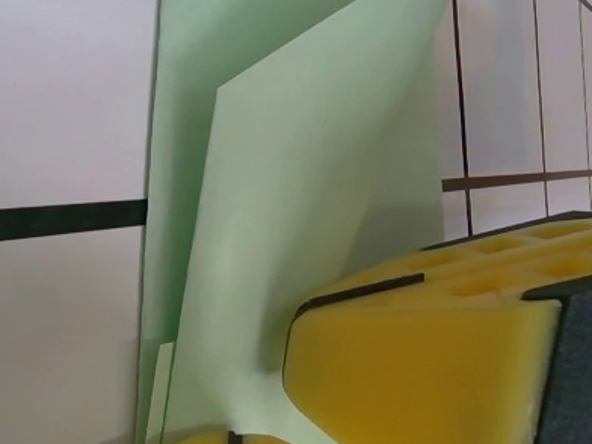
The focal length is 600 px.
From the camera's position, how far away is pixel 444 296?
0.089 meters

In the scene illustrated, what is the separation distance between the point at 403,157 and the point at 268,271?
7.1 cm

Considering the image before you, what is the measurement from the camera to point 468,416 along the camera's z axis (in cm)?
7.9

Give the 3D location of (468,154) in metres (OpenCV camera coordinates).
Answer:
(0.057, -0.022, 0.207)

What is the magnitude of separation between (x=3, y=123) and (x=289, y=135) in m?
0.053

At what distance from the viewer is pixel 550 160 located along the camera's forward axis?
0.296 metres

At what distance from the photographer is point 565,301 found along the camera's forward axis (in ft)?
0.249

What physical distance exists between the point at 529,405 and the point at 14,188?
70 mm

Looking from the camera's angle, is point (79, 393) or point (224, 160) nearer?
point (79, 393)

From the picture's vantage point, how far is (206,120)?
0.103 metres

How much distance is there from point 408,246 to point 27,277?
0.113m

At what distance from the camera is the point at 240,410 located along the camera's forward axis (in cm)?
10.5

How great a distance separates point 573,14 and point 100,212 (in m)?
0.338

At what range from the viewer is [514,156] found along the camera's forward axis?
248 mm

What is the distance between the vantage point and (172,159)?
0.316 ft

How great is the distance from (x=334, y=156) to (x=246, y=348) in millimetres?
44

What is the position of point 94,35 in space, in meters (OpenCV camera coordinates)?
(-0.029, -0.027, 0.085)

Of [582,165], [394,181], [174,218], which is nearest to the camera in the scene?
[174,218]

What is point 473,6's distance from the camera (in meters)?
0.217

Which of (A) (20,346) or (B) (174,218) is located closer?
(A) (20,346)

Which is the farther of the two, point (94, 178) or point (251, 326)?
point (251, 326)

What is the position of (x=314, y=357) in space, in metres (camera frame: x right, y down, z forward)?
(0.003, 0.021, 0.093)

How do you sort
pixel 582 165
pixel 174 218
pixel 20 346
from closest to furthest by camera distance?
pixel 20 346, pixel 174 218, pixel 582 165
